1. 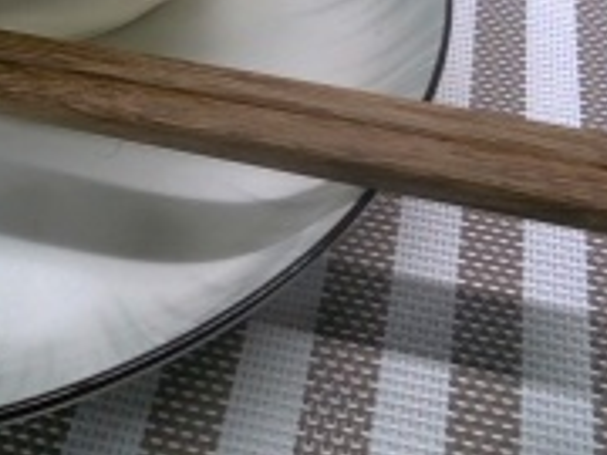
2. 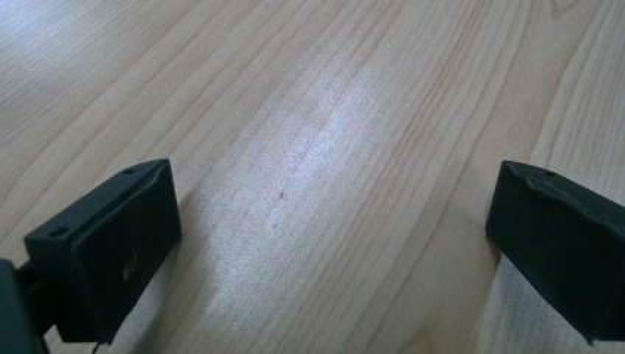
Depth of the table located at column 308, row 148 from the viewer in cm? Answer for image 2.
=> 10.6 centimetres.
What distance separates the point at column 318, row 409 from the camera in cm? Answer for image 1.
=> The point at column 318, row 409 sits about 11.5 centimetres away.
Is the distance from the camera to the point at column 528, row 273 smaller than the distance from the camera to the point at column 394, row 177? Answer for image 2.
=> yes
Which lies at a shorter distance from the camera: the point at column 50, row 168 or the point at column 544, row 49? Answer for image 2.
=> The point at column 50, row 168 is nearer.
